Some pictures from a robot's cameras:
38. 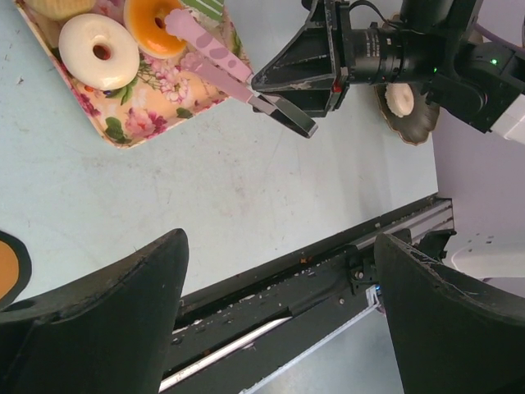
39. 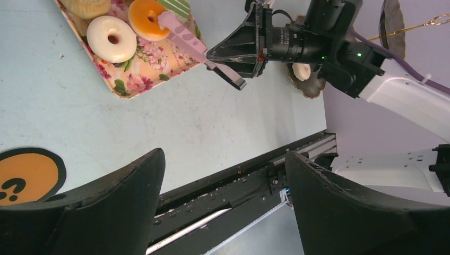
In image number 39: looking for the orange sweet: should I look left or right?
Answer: left
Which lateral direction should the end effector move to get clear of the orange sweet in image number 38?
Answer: right
